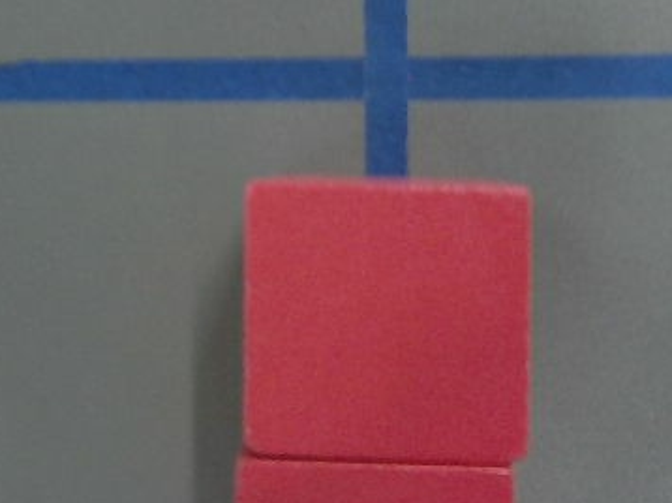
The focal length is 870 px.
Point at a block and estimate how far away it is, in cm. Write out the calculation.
Location: (385, 286)
Edge pixels: (247, 319), (528, 323)
Apparent span = √((528 − 247)² + (323 − 319)²) = 281 px
True span ≈ 5.0 cm
Distance from the camera = focal length × true span ÷ apparent span = 870 × 5.0 ÷ 281 = 15.5 cm
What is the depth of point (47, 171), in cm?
21.1
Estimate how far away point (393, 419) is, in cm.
15.6
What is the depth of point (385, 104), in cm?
20.4
